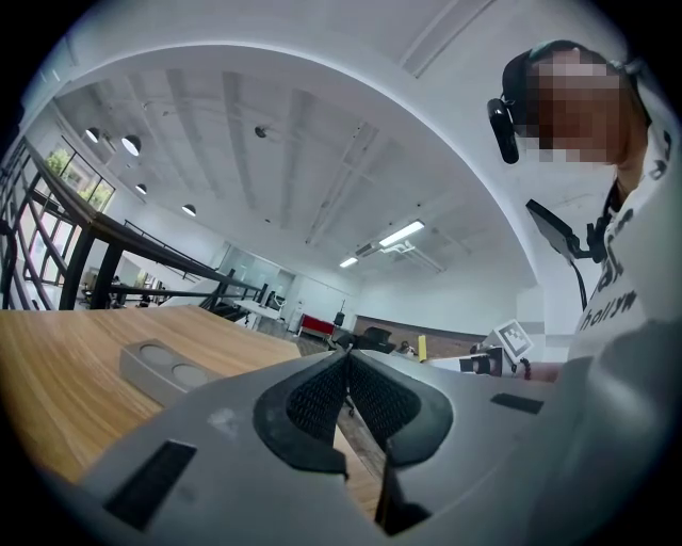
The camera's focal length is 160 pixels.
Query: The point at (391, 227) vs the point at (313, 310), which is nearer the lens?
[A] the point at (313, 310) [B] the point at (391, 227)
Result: B
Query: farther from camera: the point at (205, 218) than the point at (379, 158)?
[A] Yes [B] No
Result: A
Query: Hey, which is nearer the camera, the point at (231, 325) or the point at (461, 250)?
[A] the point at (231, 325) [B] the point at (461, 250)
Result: A
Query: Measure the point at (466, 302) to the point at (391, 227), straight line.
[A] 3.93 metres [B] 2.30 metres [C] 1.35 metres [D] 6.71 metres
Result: B
